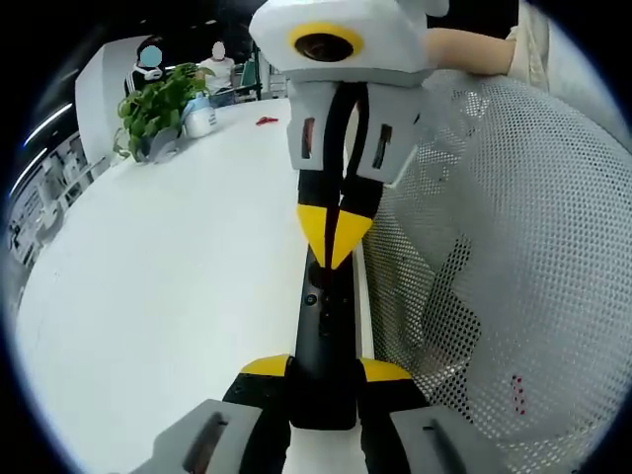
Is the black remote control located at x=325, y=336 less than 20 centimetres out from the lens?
yes

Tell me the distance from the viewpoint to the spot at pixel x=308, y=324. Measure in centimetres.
12.7 centimetres

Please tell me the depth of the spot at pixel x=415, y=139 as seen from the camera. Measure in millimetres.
94 millimetres

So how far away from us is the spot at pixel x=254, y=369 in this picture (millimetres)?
82 millimetres

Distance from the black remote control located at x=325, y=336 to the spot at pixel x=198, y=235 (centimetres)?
18.4 centimetres

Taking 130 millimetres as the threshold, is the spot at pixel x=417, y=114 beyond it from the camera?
no

